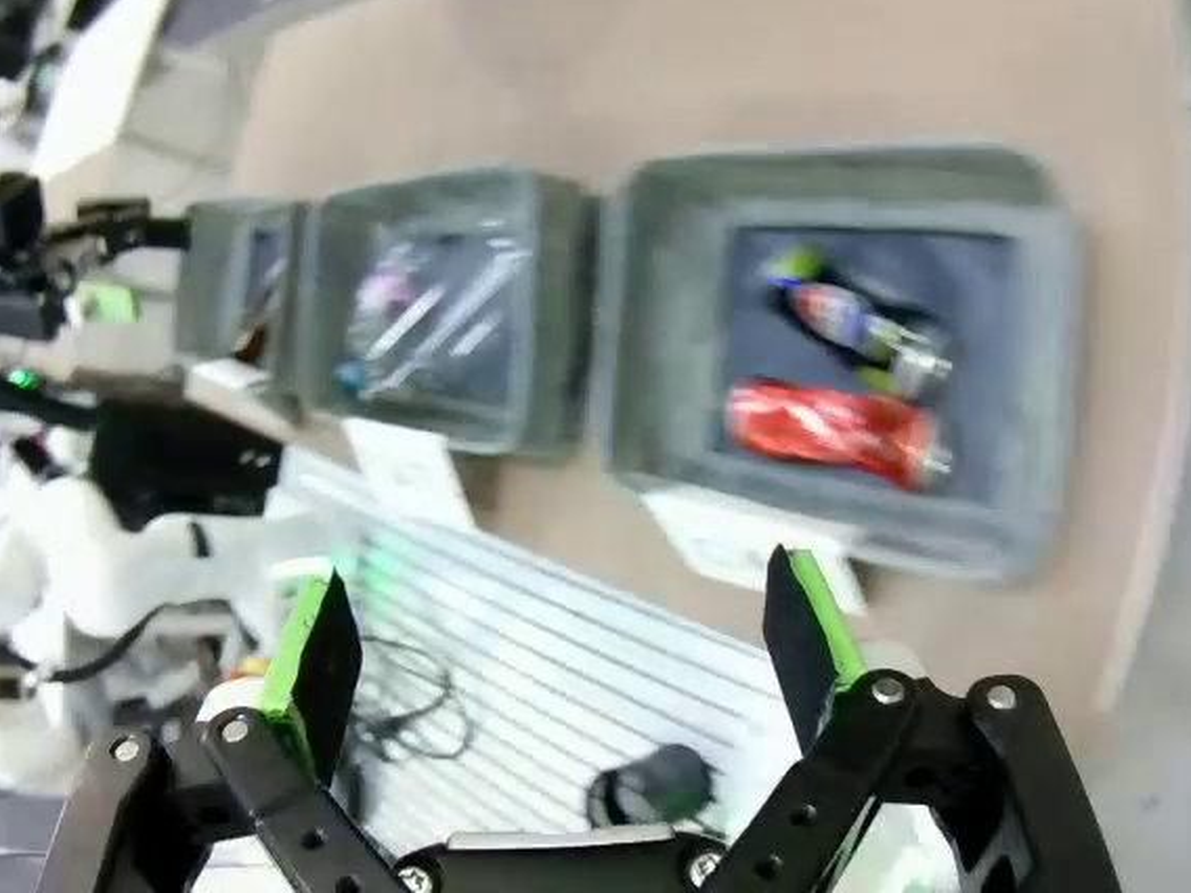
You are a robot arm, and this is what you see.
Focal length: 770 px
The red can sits 41.8 centimetres from the camera.
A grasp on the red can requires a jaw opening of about 4.5 centimetres.
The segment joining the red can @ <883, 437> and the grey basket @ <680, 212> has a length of 21.8 centimetres.
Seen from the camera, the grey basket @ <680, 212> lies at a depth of 53.1 centimetres.
